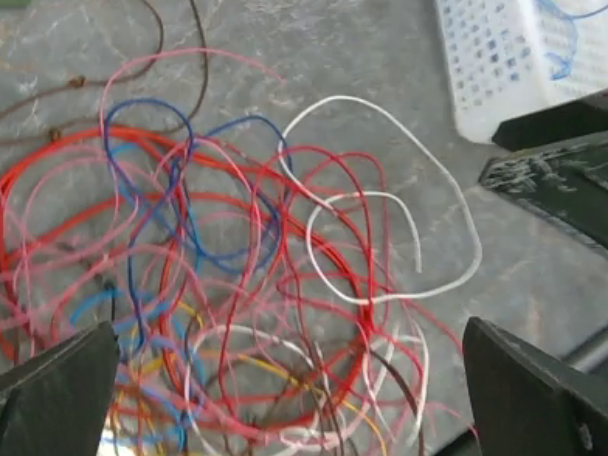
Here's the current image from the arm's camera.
Q: How far away does the spot at pixel (490, 127) sit from the point where this was shot? A rough figure will do.
A: 454 millimeters
Q: Can you tell how far the spot at pixel (17, 385) is from the camera? A rough figure will do.
A: 100 millimeters
Q: What depth does the camera see the spot at pixel (497, 318) at? A rough figure will do.
A: 467 millimeters
Q: Find the depth of the spot at pixel (143, 61). A rough figure will do.
A: 346 millimeters
Q: When you look at this photo, can you tell me which of the two, the spot at pixel (87, 301) or the spot at pixel (427, 197), is positioned farther away from the camera that took it?
A: The spot at pixel (427, 197)
